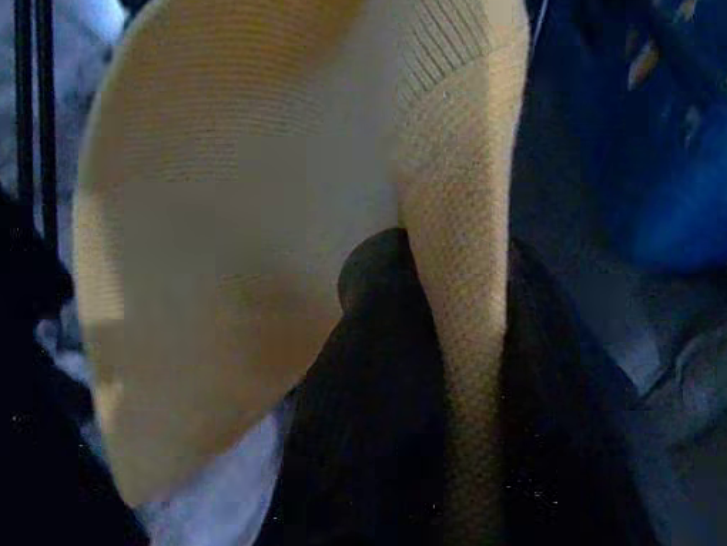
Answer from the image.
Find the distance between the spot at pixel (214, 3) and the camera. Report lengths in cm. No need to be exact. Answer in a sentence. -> From the lens, the spot at pixel (214, 3) is about 10 cm away.
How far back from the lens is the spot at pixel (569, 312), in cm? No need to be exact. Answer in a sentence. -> In camera coordinates, the spot at pixel (569, 312) has a depth of 6 cm.
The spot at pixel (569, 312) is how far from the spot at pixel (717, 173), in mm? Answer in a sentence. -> The vector from the spot at pixel (717, 173) to the spot at pixel (569, 312) has a length of 461 mm.
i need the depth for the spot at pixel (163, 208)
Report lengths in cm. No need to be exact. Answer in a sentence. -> The z-distance from the camera to the spot at pixel (163, 208) is 13 cm.
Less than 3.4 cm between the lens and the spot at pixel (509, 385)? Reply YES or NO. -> NO
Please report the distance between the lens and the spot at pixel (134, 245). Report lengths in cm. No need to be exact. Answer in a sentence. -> The spot at pixel (134, 245) sits 14 cm from the camera.
